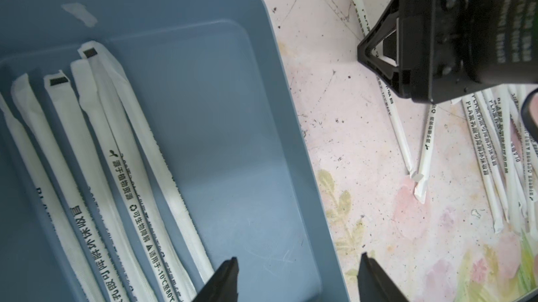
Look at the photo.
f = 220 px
Question: What is the forward (approach-axis) distance from the jaw tips to the shallow blue-grey plastic storage box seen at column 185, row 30? Round it.
Answer: Around 13 centimetres.

Question: How far does the shallow blue-grey plastic storage box sit to either side of the jaws? Round it.
Answer: 9 centimetres to the left.

Question: Say whether I should move up or down, in my camera's view, to point at the shallow blue-grey plastic storage box.
Answer: Up.

